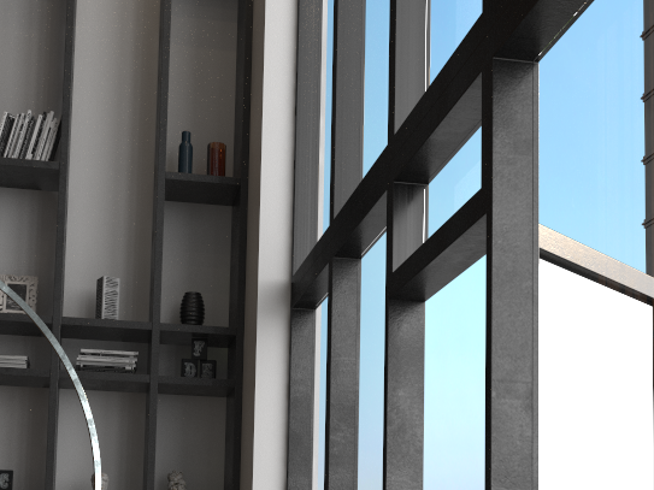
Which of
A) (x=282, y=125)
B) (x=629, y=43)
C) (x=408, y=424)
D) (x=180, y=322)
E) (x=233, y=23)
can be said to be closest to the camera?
(x=629, y=43)

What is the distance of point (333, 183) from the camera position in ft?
14.8

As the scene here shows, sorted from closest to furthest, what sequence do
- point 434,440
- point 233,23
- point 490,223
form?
1. point 490,223
2. point 233,23
3. point 434,440

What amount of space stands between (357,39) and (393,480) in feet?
6.87

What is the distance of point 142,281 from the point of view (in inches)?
232

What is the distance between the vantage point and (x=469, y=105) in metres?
3.07

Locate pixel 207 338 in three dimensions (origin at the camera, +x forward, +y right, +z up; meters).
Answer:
(5.66, -0.64, -0.50)

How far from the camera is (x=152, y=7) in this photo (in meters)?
6.37

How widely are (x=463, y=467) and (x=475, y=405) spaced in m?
1.51

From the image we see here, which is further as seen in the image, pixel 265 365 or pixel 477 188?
pixel 265 365

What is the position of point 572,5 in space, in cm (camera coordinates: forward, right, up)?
(259, 55, 52)

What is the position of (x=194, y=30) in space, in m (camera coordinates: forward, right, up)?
(6.39, -0.77, 1.20)

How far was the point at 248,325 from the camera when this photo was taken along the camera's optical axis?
17.9ft

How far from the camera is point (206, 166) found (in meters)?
6.17

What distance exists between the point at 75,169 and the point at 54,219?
1.03ft

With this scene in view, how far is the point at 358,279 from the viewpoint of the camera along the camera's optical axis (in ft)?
14.4

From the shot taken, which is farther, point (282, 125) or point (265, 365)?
point (282, 125)

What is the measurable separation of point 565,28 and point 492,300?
0.64 meters

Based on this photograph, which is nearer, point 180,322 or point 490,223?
point 490,223

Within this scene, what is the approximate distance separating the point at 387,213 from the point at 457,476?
21940 millimetres

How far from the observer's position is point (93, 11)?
6.28m

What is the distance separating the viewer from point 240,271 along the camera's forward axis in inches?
223

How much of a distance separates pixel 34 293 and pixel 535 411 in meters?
3.68
